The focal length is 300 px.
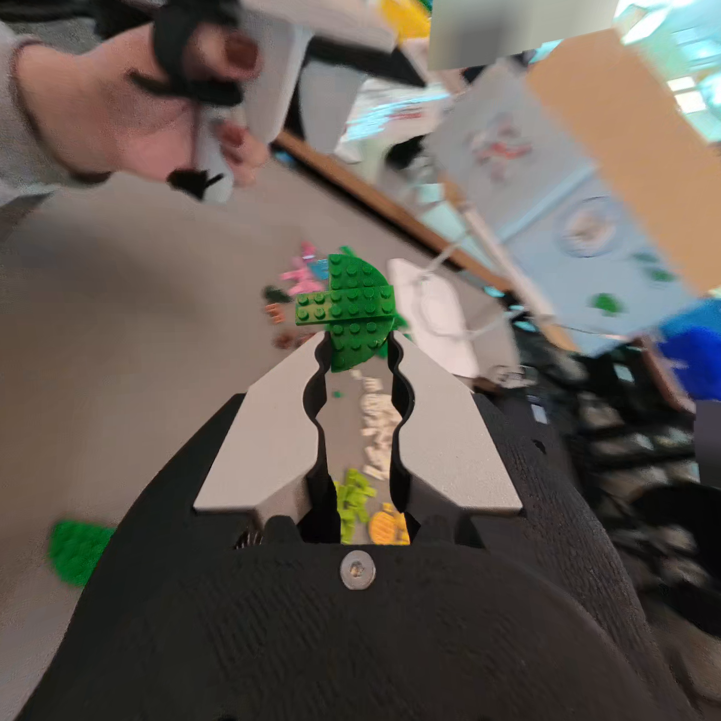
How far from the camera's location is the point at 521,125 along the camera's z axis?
38.0 centimetres

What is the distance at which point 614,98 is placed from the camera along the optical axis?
0.344m

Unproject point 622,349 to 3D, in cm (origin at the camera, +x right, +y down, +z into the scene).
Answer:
(130.3, -5.3, 150.2)

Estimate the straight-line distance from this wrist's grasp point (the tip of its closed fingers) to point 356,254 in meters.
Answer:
0.403

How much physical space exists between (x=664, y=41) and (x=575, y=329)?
6.778 meters

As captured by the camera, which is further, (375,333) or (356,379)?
(356,379)

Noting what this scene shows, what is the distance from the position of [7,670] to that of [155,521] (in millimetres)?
236

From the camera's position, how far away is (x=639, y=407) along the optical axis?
1537mm

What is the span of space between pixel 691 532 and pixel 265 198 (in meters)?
2.251

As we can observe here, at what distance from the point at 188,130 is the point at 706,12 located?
6969mm

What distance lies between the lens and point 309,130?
7.78 inches

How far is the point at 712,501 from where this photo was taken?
1.386 metres

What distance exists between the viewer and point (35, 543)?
0.194 m

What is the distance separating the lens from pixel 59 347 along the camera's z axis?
24.2 cm

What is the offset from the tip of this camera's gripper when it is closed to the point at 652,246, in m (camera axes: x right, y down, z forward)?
(0.347, -0.122, 0.207)

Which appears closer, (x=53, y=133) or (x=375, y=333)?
(x=375, y=333)

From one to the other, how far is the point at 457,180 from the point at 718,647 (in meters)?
3.560

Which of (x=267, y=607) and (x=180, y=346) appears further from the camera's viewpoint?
(x=180, y=346)

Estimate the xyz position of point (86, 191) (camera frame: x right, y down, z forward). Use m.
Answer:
(-0.279, -0.172, 0.309)

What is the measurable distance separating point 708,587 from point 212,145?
219.9 cm

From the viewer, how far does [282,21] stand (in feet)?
0.407

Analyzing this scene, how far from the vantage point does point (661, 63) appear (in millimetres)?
4037

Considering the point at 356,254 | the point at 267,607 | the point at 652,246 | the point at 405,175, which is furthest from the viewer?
the point at 405,175

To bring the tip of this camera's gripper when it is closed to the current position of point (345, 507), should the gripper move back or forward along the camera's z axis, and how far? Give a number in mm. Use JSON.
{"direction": "forward", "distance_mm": 160}

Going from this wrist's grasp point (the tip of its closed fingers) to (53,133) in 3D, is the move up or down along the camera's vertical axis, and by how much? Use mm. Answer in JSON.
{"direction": "up", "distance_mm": 115}

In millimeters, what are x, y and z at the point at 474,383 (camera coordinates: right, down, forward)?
(209, 42, 557)

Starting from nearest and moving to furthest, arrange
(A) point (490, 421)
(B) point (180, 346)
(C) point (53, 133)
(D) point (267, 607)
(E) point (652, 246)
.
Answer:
(D) point (267, 607), (A) point (490, 421), (C) point (53, 133), (B) point (180, 346), (E) point (652, 246)
